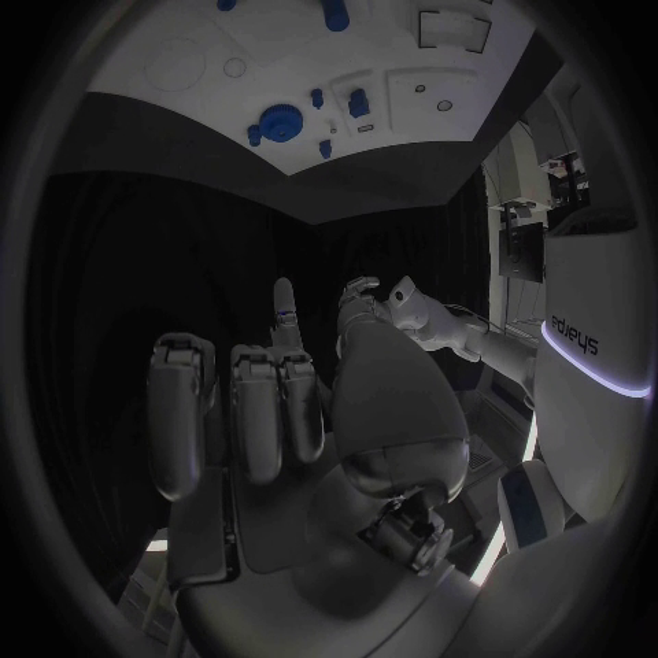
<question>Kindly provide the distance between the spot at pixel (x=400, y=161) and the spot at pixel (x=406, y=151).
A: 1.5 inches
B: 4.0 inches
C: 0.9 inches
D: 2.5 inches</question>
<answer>A</answer>
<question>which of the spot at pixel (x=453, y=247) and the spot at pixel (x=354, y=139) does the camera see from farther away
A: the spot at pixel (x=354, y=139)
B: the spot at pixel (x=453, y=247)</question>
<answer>B</answer>
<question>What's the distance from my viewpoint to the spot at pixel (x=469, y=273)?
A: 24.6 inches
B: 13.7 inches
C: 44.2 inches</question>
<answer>C</answer>
